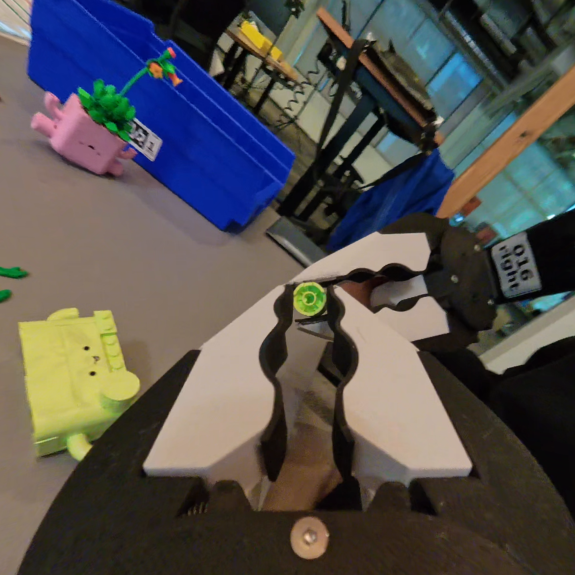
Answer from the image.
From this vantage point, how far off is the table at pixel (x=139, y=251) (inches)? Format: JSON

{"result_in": 13}

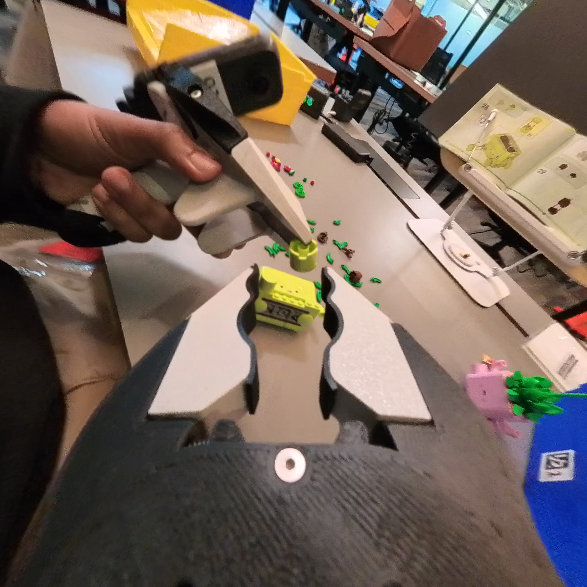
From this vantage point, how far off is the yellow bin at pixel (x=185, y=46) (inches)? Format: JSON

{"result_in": 15}

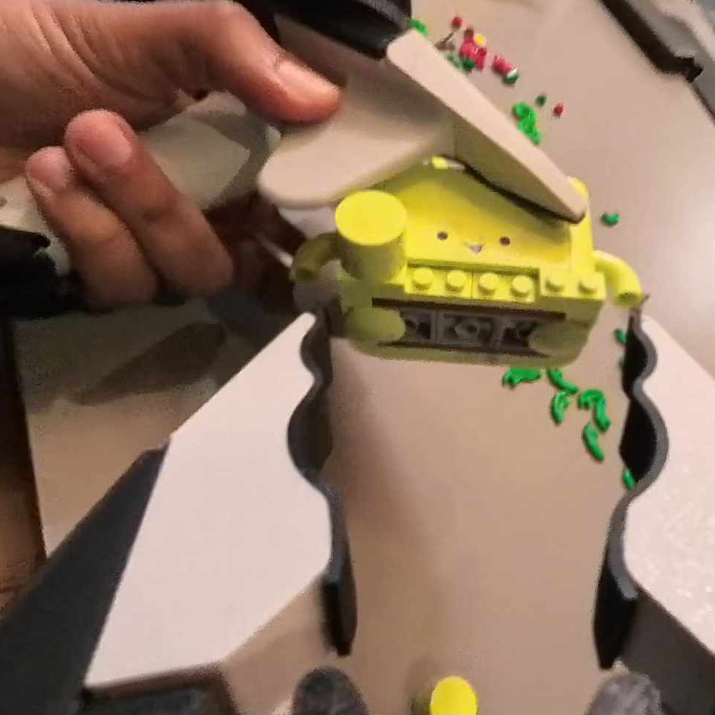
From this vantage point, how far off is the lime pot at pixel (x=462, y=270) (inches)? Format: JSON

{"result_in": 6}

